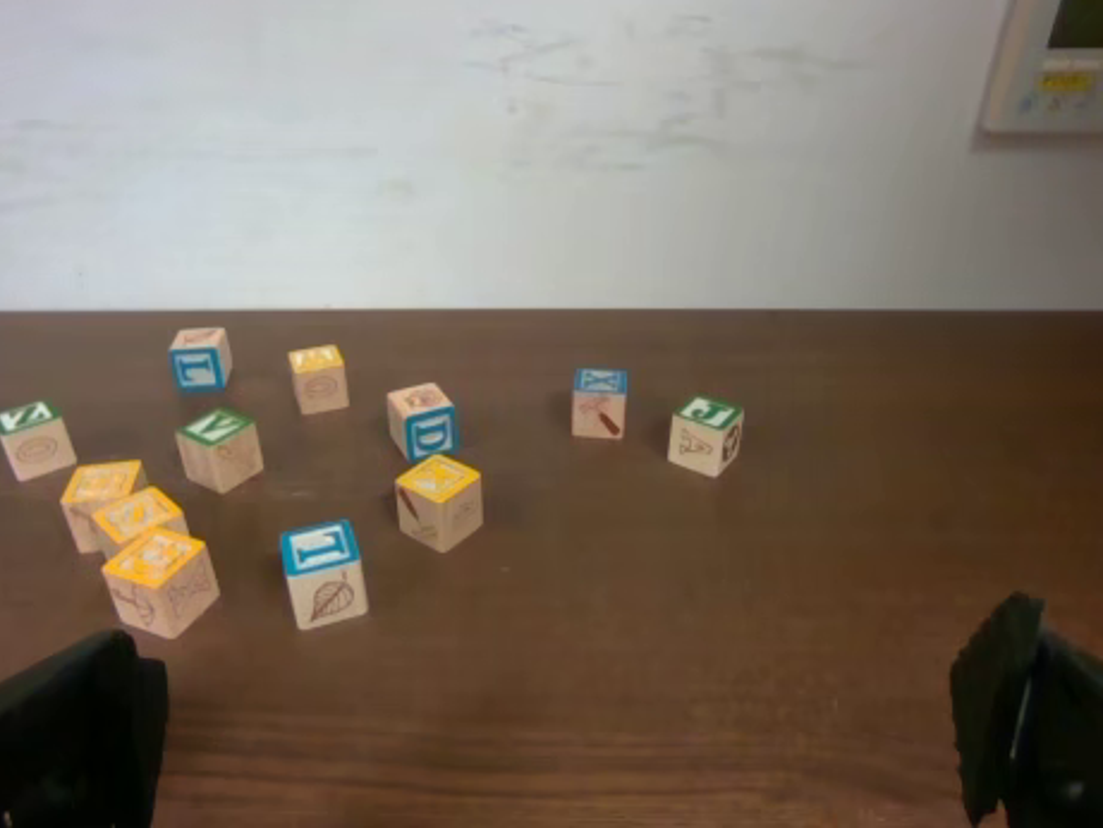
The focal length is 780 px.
Against the blue-edged cube at pixel (199, 350), is the block at pixel (321, 551) nearer to or farther from the camera? Reply closer or farther.
closer
Fingers open to 23 mm. Is the blue-edged cube at pixel (199, 350) too wide for them? (yes/no)
Yes
With the gripper camera fixed, should the block at pixel (321, 551) be shifted right or left to centre it horizontally?
right
I need to know whether the block at pixel (321, 551) is narrow enough for fingers that open to 10 mm. Is it? (yes/no)
No
To get to the block at pixel (321, 551), what vertical direction in the photo does the blue-edged cube at pixel (199, 350) need to move in?
down
